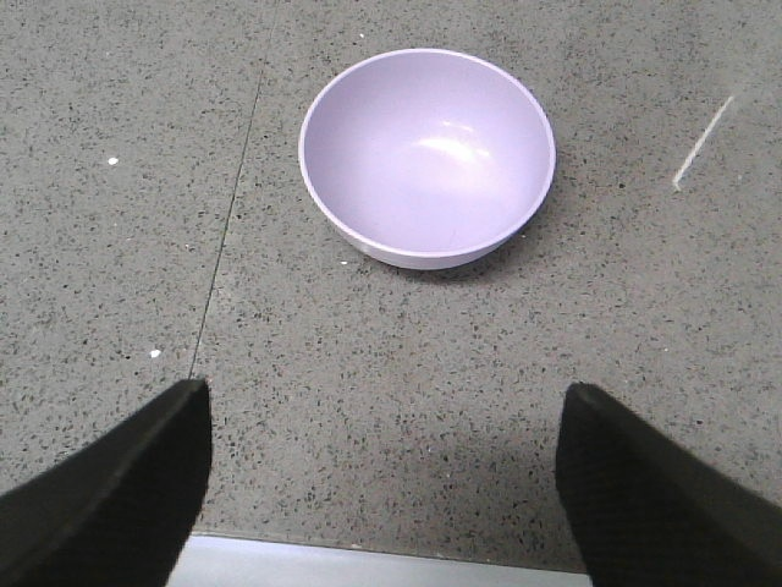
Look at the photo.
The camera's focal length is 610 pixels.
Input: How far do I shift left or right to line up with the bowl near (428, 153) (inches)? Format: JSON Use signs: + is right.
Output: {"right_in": 1.0}
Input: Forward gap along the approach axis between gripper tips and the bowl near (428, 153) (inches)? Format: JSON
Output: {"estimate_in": 10.4}
